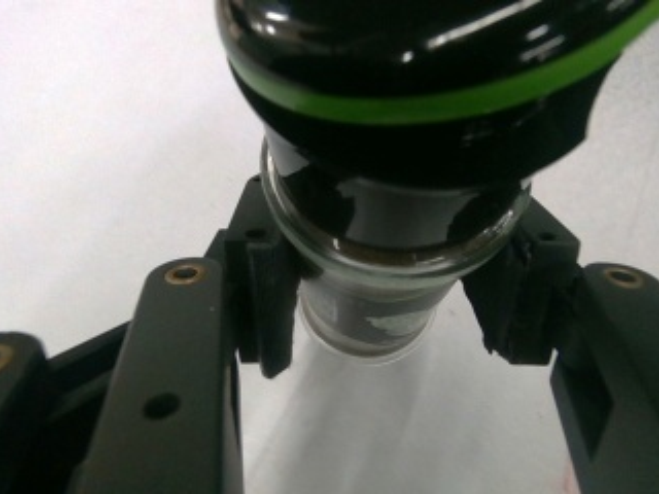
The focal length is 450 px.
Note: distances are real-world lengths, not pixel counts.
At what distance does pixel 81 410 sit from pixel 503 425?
135mm

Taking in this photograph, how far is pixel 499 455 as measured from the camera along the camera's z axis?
14.7 centimetres

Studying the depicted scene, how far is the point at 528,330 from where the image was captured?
0.259 ft

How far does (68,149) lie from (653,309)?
8.26 inches

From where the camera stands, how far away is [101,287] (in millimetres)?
168

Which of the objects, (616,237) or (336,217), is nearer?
(336,217)

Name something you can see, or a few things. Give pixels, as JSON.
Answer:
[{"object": "dark glass jar", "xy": [382, 256]}]

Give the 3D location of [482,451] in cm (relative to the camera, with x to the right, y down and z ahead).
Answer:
(5.2, 6.9, 14.7)

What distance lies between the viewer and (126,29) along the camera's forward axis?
222mm

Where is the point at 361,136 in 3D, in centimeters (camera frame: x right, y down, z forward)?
(0.3, -1.1, 4.6)

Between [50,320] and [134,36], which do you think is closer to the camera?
[50,320]

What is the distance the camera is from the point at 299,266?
0.084m

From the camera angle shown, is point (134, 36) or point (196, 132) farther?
point (134, 36)

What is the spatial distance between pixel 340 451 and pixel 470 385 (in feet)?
0.166

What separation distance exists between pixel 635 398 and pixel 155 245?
0.162 m

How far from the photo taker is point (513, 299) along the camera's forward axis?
0.252 ft

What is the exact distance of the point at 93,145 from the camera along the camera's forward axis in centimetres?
19.4

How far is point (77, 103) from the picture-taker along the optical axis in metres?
0.202
